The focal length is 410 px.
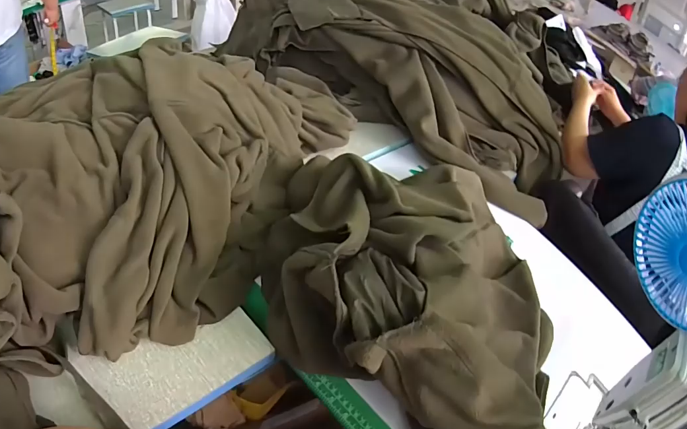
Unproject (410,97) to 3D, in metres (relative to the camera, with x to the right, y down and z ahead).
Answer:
(0.130, -0.222, 0.746)

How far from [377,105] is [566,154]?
473 mm

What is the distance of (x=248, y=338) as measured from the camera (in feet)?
1.428

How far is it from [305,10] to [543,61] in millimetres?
803

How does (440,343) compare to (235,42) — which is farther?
(235,42)

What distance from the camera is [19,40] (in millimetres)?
1204

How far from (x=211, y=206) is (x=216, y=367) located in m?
0.178

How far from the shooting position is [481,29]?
0.801m

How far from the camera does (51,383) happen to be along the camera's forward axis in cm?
33.4

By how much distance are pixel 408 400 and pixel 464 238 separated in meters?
0.244

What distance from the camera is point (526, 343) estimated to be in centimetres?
44.0

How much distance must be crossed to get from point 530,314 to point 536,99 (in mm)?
551

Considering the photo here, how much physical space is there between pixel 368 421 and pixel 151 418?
9.34 inches

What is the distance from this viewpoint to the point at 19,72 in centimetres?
124.5

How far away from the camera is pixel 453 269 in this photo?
425 mm

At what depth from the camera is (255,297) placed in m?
0.485

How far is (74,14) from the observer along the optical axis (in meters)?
1.911

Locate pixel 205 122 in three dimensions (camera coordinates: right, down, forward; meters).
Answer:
(-0.167, -0.120, 0.484)

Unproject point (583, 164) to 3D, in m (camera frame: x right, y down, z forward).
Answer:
(0.572, -0.137, 0.846)

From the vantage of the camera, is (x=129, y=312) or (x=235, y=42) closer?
(x=129, y=312)
